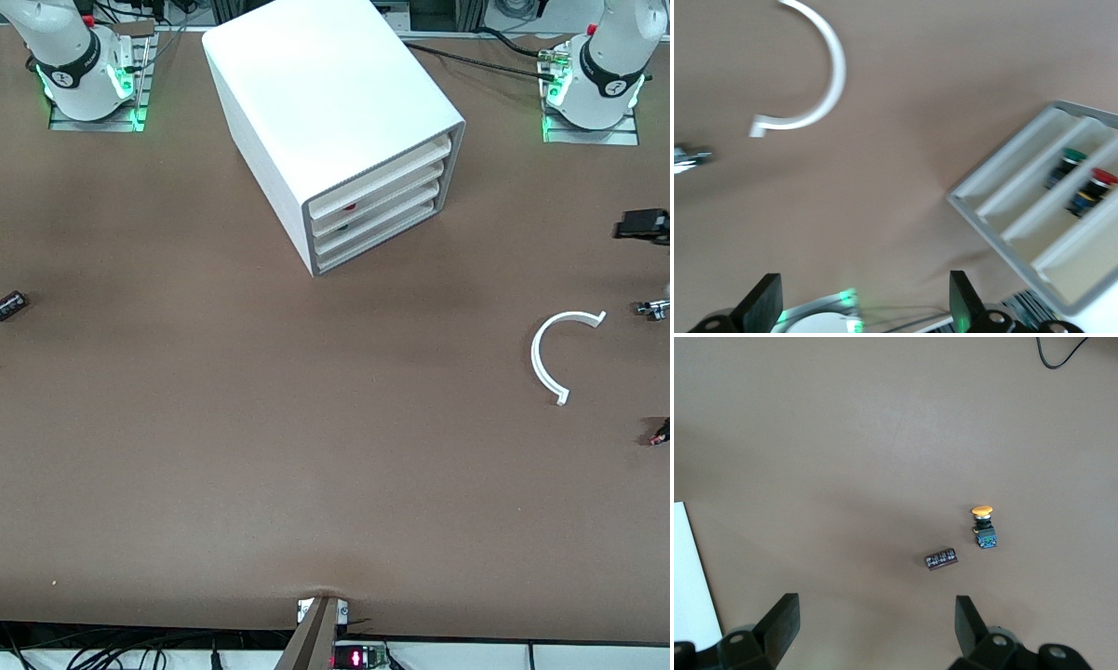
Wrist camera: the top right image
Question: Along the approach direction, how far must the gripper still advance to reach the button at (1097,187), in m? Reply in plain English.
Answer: For the fingertips to be even with the button at (1097,187), the arm must advance 0.263 m.

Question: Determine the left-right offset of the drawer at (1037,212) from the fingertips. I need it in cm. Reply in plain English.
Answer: To be in line with the drawer at (1037,212), the fingertips should slide 24.2 cm right.

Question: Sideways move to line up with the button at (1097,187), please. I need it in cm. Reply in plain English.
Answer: Measured left/right from the fingertips, the button at (1097,187) sits 32.9 cm right.

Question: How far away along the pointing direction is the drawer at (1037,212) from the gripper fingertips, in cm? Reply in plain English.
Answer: Depth-wise, along the approach, the drawer at (1037,212) lies in front of the fingers by 26.4 cm.

